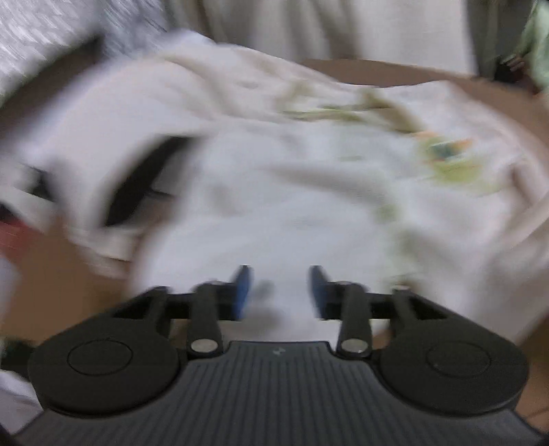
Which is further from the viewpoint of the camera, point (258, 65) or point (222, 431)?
point (258, 65)

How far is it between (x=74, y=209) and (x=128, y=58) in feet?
2.917

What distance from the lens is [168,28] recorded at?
0.780 meters

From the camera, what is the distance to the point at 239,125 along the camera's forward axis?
43.1 cm

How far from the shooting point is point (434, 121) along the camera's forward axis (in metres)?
0.363

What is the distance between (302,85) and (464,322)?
19.34 inches

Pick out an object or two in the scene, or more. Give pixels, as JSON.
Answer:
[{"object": "brown table", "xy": [62, 274]}, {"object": "white knit garment", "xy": [275, 178]}]

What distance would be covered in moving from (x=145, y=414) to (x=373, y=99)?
482mm

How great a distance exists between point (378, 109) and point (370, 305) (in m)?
0.406

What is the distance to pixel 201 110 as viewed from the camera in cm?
38.0

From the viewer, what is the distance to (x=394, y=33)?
58.4 centimetres

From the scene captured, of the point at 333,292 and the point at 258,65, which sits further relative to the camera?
the point at 258,65

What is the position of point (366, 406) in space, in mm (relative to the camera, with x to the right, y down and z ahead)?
(18, 38, 42)

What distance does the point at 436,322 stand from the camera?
0.214 ft

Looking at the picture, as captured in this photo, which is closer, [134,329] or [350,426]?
[350,426]

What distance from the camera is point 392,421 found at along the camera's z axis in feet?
0.120

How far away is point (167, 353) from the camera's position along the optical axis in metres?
0.056

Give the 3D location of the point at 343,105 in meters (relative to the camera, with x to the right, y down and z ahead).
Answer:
(0.120, -0.218, 0.423)
